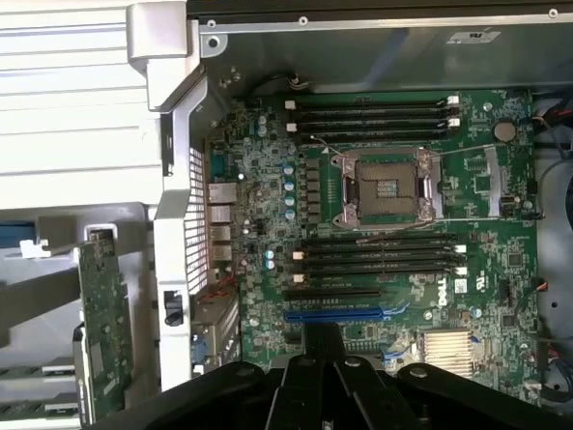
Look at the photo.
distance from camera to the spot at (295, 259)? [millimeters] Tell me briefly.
Approximately 341 mm.

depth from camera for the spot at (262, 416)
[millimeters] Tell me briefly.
The spot at (262, 416) sits about 98 mm away.

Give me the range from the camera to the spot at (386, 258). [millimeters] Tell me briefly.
Close to 354 mm.

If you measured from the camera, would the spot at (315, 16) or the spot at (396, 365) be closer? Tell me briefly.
Pretty sure it's the spot at (315, 16).

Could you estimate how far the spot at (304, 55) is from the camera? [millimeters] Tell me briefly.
I'd estimate 261 mm.

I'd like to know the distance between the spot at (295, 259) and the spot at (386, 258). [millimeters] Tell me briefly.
Roughly 87 mm.

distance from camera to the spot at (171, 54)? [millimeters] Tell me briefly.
Around 208 mm.

